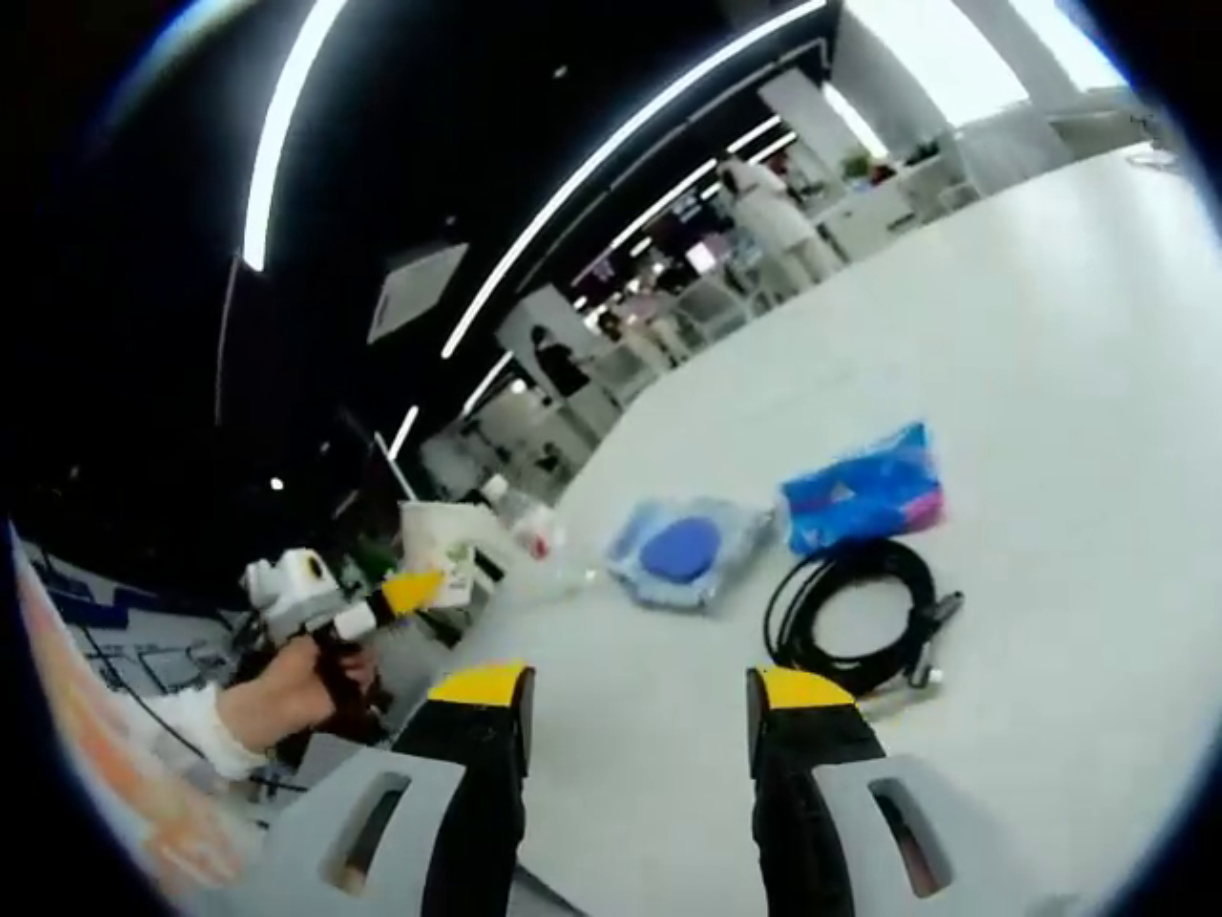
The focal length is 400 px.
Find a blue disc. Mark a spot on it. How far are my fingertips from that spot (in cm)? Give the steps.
Where the fingertips would meet: pixel (665, 642), depth ≈ 12.8 cm
Blue disc: pixel (680, 553), depth ≈ 39.4 cm
Ahead = object depth - fingertip depth = 39.4 - 12.8 = 26.6 cm
Right of the fingertips ≈ 3.7 cm
Down from the fingertips ≈ 1.9 cm
Total distance = sqrt(ahead^2 + right^2 + down^2) = sqrt(26.6^2 + 3.7^2 + 1.9^2) = 26.9 cm
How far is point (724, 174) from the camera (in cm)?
210.1
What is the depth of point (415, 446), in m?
5.285
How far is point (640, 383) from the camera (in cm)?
306.4
